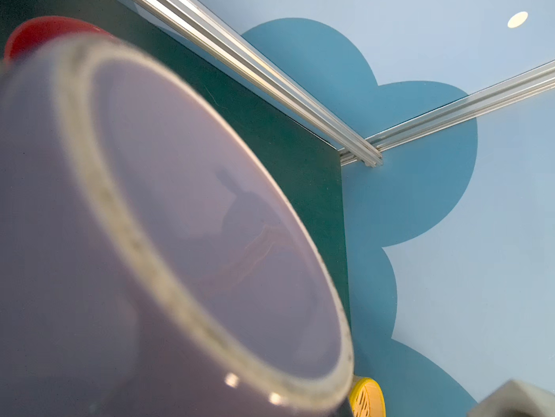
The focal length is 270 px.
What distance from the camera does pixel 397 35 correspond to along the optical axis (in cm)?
41.8

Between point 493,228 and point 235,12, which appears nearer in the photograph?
point 235,12

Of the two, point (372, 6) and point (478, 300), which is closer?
point (372, 6)

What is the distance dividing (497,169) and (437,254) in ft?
0.668

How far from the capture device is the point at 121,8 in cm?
38.9

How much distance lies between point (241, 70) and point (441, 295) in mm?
571

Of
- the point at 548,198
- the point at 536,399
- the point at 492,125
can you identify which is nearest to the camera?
the point at 536,399

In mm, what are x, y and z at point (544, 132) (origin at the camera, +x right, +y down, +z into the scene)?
(513, -137, 463)

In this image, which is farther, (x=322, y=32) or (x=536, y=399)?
(x=322, y=32)

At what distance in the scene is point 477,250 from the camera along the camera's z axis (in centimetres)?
50.9

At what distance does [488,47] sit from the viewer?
1.404 ft

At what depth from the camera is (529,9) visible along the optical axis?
1.211ft

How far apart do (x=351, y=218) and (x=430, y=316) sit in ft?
0.988

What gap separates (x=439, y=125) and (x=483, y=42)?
0.610ft

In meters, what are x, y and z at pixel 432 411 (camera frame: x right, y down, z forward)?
(0.346, 0.422, 0.518)

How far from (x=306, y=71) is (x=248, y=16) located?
0.131 metres

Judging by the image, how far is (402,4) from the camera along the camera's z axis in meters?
0.375

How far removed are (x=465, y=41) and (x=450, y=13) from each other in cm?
7.0

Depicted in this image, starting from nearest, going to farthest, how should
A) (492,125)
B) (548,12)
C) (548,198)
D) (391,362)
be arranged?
(548,12), (548,198), (492,125), (391,362)

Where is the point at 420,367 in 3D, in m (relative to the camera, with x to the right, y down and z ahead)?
(0.331, 0.342, 0.548)

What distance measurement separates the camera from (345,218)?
0.741 meters

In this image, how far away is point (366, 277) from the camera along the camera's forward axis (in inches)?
26.40

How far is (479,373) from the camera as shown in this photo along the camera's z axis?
1.543 ft
